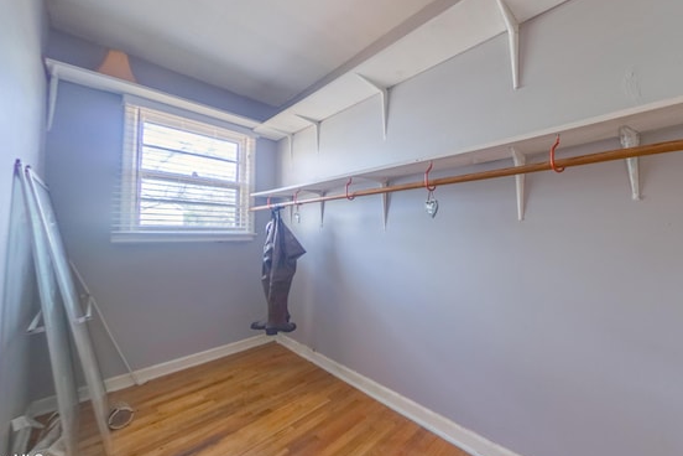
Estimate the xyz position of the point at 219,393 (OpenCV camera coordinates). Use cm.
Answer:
(-94, 126, 207)

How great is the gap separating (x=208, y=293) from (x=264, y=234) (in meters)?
0.82

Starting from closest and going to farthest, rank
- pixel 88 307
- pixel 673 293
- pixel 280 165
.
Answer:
pixel 673 293 → pixel 88 307 → pixel 280 165

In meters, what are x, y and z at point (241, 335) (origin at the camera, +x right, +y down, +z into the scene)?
(-1.05, 1.10, 2.80)

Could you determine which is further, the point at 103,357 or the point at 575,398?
the point at 103,357

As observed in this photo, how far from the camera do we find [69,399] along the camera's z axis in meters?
1.42

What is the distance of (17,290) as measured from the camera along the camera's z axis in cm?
123

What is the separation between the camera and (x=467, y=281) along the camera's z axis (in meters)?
1.67

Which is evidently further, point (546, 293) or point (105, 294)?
point (105, 294)

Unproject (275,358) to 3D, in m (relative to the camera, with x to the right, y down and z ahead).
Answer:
(-0.66, 1.26, 2.66)

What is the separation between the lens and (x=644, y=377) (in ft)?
3.96

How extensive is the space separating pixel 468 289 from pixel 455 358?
0.44 metres

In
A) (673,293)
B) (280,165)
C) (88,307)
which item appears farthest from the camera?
(280,165)

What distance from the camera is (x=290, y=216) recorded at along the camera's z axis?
293 centimetres

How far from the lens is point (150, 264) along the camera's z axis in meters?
2.23

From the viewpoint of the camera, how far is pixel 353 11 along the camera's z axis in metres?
1.79

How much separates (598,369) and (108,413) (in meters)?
2.81

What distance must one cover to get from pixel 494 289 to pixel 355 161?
1356 mm

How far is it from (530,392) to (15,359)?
8.51 ft

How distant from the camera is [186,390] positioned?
6.86 feet

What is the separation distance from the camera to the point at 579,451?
1.34 m

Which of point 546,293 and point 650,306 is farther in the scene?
point 546,293

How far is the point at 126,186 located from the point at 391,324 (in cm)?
235
